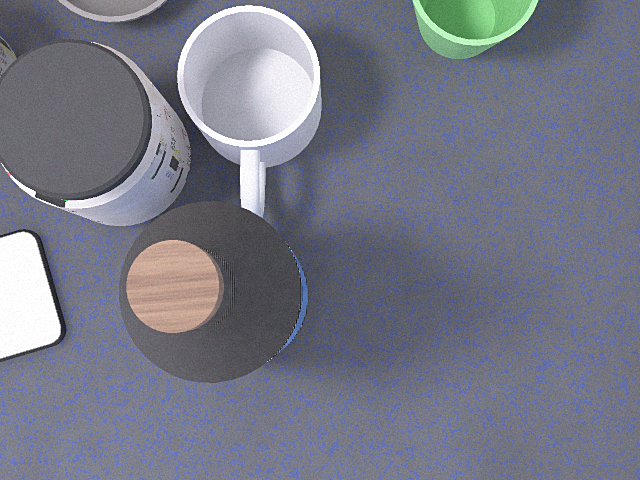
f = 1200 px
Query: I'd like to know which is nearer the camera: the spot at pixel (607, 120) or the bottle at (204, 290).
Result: The bottle at (204, 290).
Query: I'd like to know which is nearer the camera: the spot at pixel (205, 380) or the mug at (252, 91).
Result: The spot at pixel (205, 380).
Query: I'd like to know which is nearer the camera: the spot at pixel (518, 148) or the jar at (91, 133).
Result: The jar at (91, 133).
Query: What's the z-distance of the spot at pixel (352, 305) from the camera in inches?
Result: About 27.0 inches.
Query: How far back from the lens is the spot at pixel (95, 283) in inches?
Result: About 27.1 inches.
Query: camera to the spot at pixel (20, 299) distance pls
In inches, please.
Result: About 26.8 inches.
